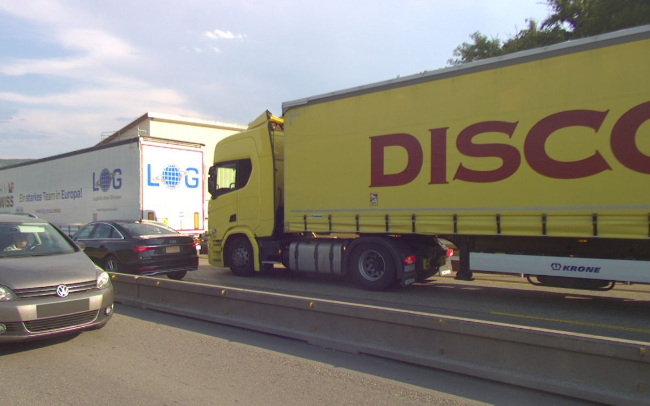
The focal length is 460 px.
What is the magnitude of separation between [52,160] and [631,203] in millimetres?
18510

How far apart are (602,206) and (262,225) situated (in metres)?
6.64

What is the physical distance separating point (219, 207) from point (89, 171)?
6851mm

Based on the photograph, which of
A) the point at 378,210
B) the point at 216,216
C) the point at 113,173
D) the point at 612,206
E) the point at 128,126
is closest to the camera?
the point at 612,206

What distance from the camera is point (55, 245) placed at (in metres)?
6.38

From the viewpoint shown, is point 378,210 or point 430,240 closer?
point 378,210

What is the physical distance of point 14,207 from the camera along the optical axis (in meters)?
19.8

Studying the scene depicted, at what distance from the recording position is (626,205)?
7077mm

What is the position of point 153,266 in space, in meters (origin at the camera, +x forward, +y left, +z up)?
(8.91, 3.41, -1.23)

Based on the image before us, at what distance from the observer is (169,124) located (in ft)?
111

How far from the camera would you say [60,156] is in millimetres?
17233

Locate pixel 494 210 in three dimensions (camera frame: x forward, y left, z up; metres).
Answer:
(8.04, -2.76, -0.12)

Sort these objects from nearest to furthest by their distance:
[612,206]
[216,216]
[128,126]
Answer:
[612,206] < [216,216] < [128,126]

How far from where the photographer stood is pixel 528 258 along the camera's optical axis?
10.1 meters

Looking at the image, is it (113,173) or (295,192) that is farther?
(113,173)

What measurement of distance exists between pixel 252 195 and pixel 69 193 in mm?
9516

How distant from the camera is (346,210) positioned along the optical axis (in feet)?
31.4

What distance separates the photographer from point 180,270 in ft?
30.6

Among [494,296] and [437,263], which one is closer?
[494,296]

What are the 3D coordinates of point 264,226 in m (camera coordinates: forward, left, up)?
(10.91, 1.44, -0.53)

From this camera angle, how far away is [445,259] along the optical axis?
10.3m

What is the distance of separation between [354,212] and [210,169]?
4411 mm

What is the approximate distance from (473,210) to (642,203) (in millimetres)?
2238
